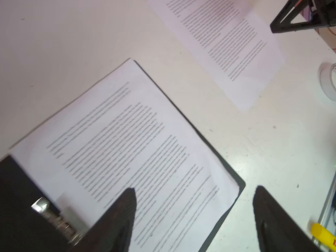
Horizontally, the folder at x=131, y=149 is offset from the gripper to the left.
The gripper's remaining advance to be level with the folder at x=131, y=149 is 0.16 m.
